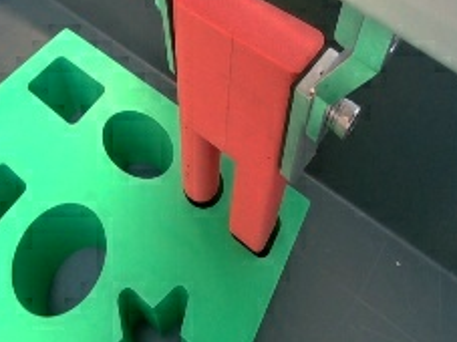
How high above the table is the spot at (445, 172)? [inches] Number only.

2.3

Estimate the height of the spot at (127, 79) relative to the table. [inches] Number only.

2.0

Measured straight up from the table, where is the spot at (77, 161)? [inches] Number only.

2.0

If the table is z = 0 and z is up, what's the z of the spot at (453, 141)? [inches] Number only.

3.0

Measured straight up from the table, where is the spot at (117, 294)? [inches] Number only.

1.9

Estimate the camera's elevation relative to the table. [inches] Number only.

8.9

